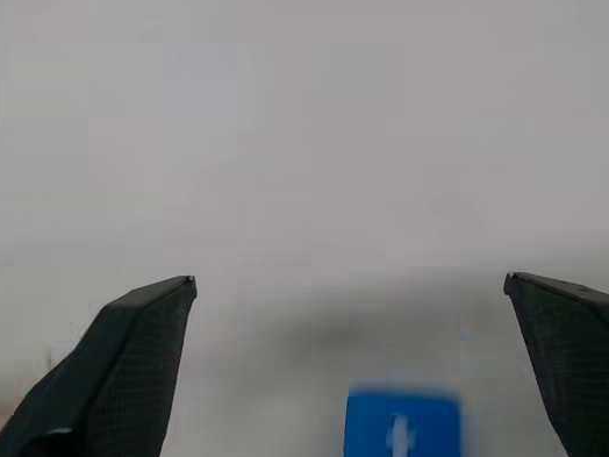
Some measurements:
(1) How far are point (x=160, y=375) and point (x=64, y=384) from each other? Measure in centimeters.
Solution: Around 2.2 cm.
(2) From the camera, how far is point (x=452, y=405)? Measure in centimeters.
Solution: Around 12.2 cm.
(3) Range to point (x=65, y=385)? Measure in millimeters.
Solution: Around 60 mm.
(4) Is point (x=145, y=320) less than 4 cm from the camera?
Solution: Nope.
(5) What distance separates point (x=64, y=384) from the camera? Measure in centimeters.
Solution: Around 6.0 cm.
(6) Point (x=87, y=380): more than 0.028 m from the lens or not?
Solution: Yep.
